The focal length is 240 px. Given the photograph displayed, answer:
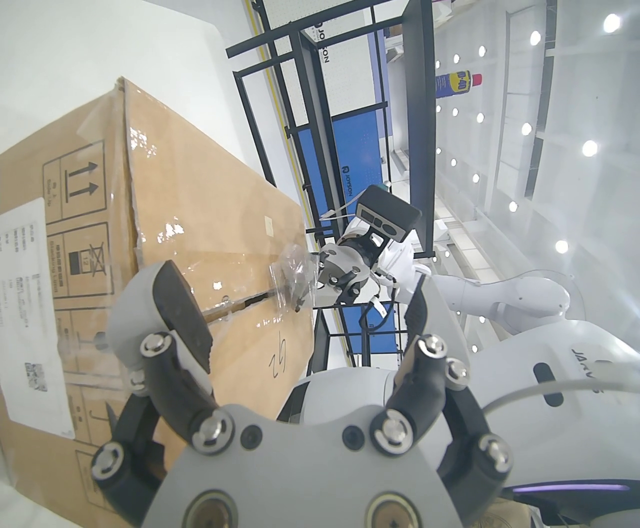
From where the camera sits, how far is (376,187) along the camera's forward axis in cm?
26.5

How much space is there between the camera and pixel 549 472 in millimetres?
277

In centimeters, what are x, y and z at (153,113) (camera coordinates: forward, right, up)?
(11.3, -7.5, 7.6)

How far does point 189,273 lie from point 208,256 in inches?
0.82

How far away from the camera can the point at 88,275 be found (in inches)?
4.15

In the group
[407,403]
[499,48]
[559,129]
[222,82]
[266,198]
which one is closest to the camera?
[407,403]

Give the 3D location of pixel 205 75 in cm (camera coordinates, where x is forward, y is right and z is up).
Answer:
(43.7, -19.2, 36.7)

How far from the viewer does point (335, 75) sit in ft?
8.04

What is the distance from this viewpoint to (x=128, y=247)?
10.0 cm

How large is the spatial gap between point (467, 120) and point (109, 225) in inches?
254.04

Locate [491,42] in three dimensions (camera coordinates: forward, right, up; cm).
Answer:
(364.2, 317.2, 384.7)

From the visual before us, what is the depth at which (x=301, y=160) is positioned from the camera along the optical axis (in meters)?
2.92

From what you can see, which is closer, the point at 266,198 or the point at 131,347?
the point at 131,347

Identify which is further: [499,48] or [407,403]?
[499,48]

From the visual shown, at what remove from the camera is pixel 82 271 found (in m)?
0.11

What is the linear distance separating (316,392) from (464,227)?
19.365 feet

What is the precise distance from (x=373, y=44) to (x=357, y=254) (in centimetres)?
300.9

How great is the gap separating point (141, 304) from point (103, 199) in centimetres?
6.3

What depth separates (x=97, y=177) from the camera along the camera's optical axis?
4.05 inches

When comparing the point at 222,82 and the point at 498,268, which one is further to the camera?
the point at 498,268

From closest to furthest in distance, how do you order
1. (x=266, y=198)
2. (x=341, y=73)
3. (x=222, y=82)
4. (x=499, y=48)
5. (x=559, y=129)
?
(x=266, y=198) < (x=222, y=82) < (x=341, y=73) < (x=559, y=129) < (x=499, y=48)

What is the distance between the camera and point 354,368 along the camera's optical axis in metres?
0.58

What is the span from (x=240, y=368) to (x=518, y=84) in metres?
5.80
